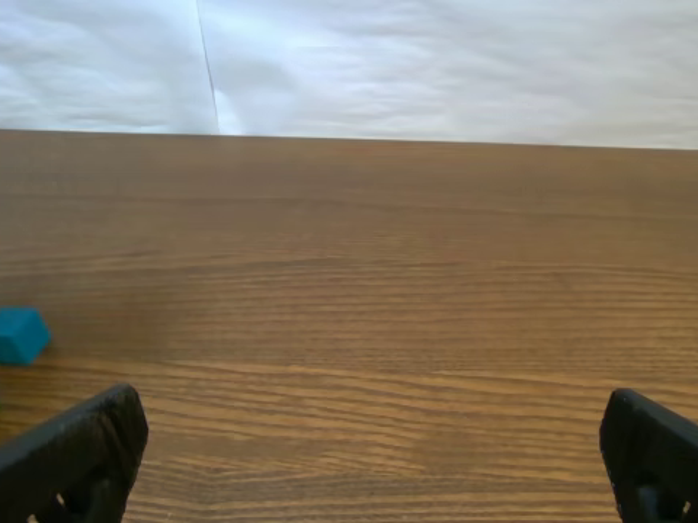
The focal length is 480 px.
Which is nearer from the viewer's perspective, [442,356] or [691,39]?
[442,356]

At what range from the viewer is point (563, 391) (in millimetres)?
295

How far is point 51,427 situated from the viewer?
0.081 m

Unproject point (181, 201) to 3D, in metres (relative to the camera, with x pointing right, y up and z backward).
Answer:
(-0.172, 0.062, -0.498)

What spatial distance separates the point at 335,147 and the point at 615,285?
36.1cm

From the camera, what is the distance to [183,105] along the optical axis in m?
0.619

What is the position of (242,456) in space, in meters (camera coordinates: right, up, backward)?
(-0.059, -0.109, -0.266)

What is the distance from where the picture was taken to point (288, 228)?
1.484 ft

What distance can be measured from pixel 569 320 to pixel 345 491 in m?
0.207

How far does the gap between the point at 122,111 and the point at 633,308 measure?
625 millimetres

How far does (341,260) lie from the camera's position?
0.410 metres

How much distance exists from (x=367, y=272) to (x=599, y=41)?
0.395 m

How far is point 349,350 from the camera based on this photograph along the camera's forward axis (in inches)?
12.87

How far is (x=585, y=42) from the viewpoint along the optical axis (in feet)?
1.732

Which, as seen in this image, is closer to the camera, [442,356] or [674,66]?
[442,356]

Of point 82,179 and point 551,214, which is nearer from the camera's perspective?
point 551,214

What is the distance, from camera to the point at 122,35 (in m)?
0.576

